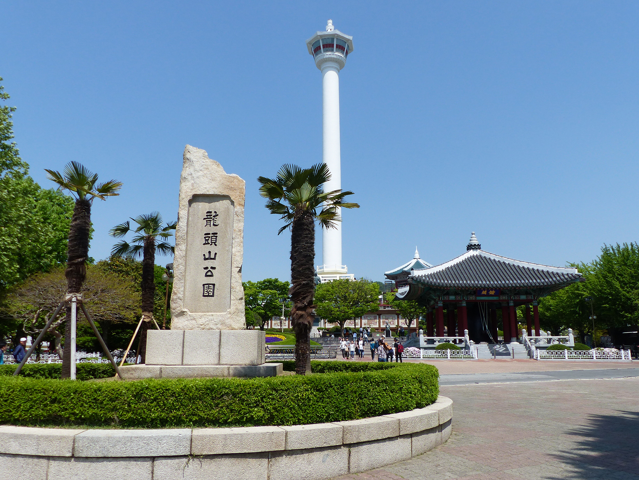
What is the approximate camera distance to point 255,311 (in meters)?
65.3

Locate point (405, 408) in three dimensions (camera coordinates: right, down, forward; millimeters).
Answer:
(1410, 2754, 7321)

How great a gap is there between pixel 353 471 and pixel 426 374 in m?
2.52

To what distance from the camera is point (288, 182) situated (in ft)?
37.5

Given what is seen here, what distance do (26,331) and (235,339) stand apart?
23.4 m

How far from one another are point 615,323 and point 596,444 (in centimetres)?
4514

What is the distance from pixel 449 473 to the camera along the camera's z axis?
6120mm

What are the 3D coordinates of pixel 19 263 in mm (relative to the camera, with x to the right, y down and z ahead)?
(-16983, 1356, 25854)

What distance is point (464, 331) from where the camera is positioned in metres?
36.7

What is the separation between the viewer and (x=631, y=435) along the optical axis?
27.5ft

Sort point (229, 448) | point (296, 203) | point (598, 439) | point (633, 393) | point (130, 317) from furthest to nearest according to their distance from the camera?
1. point (130, 317)
2. point (633, 393)
3. point (296, 203)
4. point (598, 439)
5. point (229, 448)

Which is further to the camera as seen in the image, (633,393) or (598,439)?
(633,393)

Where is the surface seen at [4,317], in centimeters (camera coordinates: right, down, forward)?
(-1819, 449, 2631)

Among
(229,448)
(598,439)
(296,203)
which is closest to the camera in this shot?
(229,448)

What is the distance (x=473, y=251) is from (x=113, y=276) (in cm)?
3220

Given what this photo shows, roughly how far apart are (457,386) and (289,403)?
485 inches

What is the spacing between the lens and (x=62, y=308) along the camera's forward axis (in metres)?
8.45

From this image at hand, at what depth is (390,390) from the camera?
23.3 ft

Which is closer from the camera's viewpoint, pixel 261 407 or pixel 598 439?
pixel 261 407

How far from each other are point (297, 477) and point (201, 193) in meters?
6.23

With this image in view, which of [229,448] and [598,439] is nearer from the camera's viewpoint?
[229,448]

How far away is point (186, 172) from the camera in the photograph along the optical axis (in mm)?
10010

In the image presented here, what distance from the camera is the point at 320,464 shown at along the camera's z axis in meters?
5.89
